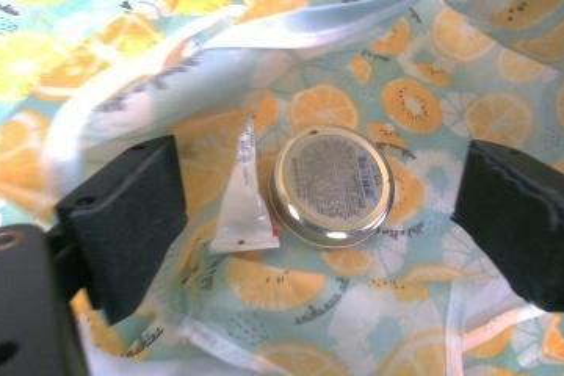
The round gold-rimmed tin at (331, 187) is roughly 2.7 inches across.
In the real scene, the small white tube at (242, 201) and the round gold-rimmed tin at (331, 187) are separated by 1.9 inches, point to point.
From the viewpoint of this photo, the round gold-rimmed tin at (331, 187) is 7.3 inches away.
